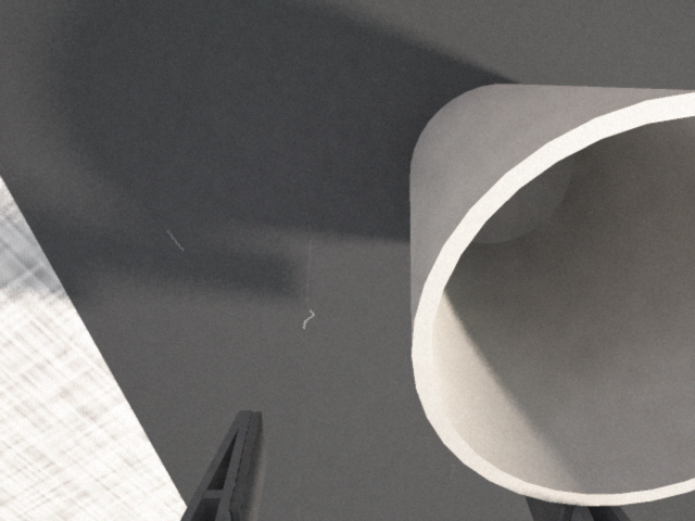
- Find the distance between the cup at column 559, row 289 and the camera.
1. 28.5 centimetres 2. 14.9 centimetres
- 2. 14.9 centimetres
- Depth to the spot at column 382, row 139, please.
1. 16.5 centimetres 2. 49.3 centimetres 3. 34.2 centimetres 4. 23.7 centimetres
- 1. 16.5 centimetres
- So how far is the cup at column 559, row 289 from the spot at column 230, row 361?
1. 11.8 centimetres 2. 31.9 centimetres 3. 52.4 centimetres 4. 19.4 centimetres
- 1. 11.8 centimetres
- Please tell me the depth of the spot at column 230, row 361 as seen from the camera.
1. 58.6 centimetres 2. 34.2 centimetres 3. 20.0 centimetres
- 3. 20.0 centimetres
